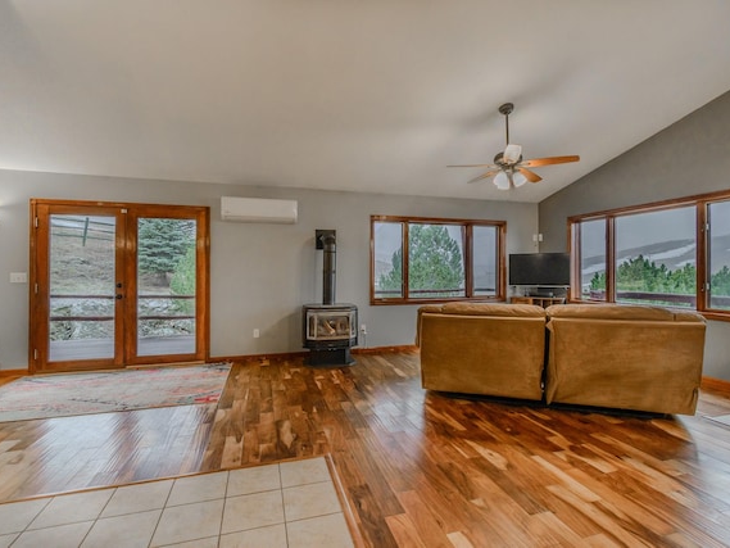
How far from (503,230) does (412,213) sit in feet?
5.66

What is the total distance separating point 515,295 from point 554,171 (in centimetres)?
207

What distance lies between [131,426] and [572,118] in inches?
209

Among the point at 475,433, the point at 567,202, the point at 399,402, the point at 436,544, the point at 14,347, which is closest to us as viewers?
the point at 436,544

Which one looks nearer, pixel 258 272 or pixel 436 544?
pixel 436 544

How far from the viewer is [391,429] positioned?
2701mm

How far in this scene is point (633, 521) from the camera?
5.54 ft

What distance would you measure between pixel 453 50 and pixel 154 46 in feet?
7.91

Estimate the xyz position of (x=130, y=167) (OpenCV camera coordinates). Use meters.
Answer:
(-2.85, -1.29, 4.22)

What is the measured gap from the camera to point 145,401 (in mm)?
3276

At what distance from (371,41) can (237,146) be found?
6.49ft

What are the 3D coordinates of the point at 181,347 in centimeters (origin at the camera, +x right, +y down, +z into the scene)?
(-242, 97, 460)

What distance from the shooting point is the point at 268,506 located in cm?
179

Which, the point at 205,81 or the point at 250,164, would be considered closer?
the point at 205,81

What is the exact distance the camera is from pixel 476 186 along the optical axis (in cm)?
547

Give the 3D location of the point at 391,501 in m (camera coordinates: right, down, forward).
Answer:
(0.14, 1.20, 1.84)

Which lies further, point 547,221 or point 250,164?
point 547,221

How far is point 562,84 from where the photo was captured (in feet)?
11.3

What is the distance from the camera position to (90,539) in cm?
156

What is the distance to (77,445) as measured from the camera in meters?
2.44

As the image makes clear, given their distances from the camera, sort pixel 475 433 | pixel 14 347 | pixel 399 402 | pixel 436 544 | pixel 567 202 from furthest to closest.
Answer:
pixel 567 202 → pixel 14 347 → pixel 399 402 → pixel 475 433 → pixel 436 544

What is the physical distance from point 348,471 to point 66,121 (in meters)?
4.14

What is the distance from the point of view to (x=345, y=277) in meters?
5.18
